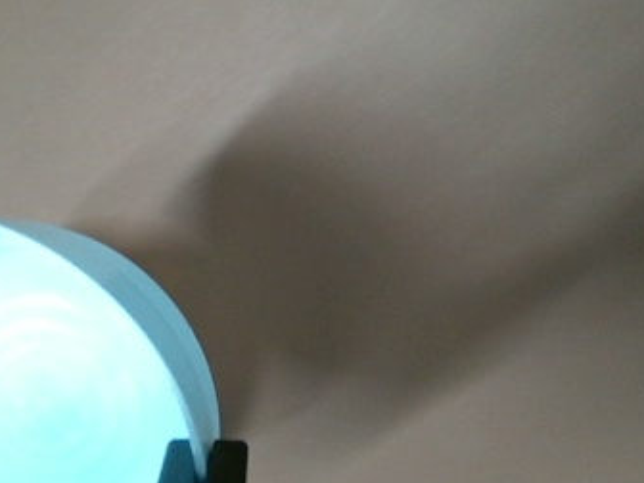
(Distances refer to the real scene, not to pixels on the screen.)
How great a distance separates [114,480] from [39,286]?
0.06 metres

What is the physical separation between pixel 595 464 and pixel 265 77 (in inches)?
6.93

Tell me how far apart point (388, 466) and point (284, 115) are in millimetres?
138

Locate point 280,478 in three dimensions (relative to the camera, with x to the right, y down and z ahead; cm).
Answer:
(-1.7, 9.5, 30.1)

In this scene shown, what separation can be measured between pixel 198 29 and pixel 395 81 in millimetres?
74

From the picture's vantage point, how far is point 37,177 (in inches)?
11.65

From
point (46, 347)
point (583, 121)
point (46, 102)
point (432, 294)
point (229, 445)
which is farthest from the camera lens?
point (46, 102)

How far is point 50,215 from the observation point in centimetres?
29.9

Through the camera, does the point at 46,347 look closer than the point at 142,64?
Yes

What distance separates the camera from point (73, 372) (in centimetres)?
19.7

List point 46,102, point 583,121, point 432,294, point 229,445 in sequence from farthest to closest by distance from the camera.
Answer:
1. point 46,102
2. point 432,294
3. point 583,121
4. point 229,445

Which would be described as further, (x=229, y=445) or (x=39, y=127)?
(x=39, y=127)

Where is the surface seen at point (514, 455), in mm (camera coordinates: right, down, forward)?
(68, 76, 272)

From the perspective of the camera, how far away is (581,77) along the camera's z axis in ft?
0.77

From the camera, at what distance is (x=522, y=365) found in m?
0.26

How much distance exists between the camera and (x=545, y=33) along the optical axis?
233 millimetres

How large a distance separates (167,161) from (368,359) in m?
0.11

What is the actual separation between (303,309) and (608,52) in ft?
0.44

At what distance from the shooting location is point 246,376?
0.29 meters

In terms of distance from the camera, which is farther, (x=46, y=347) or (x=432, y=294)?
(x=432, y=294)

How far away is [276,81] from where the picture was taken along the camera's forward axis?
0.850 ft

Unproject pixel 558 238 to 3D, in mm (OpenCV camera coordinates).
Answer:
(76, -1, 248)

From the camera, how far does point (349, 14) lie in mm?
247
